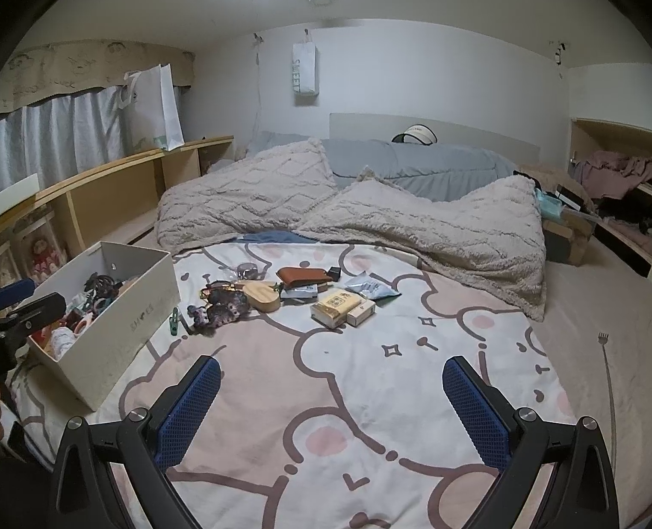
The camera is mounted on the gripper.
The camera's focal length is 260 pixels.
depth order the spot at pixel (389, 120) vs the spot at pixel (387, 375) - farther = spot at pixel (389, 120)
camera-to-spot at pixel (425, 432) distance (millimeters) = 242
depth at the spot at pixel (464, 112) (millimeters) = 1043
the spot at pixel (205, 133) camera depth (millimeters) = 1351
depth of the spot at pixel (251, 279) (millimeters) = 561
